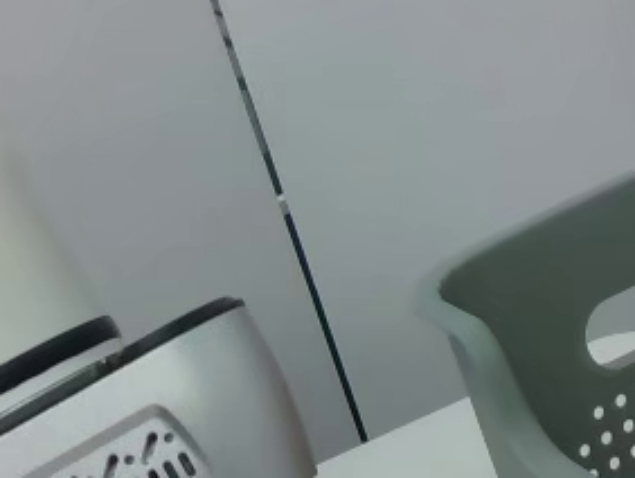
1. How far off is the spot at x=381, y=445 from the spot at x=176, y=267? In m, please.
Approx. 0.179 m
2. How much distance lies between the spot at x=120, y=244 and the spot at x=136, y=328, point to point? In m, please.
Approx. 0.057 m
3. The spot at x=176, y=267 and the spot at x=489, y=307: which of them is farther from the lens?
The spot at x=176, y=267
4. What's the camera's distance to the spot at x=120, y=244? In m, please.
Approx. 0.864 m
5. When you look at this picture and think about how far things are from the camera, which would you say is nearer, the spot at x=39, y=330 or the spot at x=381, y=445?
The spot at x=39, y=330
